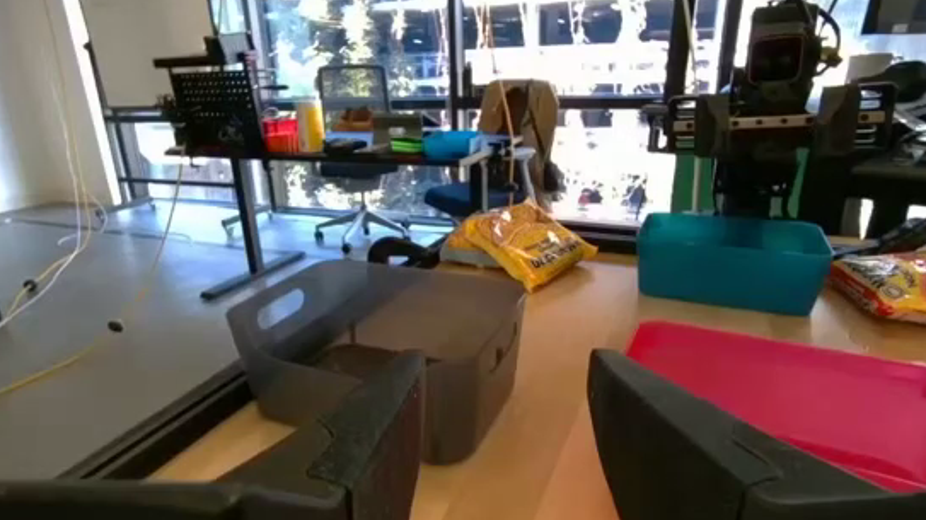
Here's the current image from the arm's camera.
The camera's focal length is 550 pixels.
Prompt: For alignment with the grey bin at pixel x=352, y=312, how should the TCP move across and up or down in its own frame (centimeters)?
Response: In gripper coordinates, pointing the fingers straight at the grey bin at pixel x=352, y=312 calls for a shift of 10.8 centimeters to the left and 15.8 centimeters down.

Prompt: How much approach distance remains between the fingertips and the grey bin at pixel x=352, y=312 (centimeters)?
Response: Projected onto the approach axis, the distance from the fingertips to the grey bin at pixel x=352, y=312 comes to 38.3 centimeters.

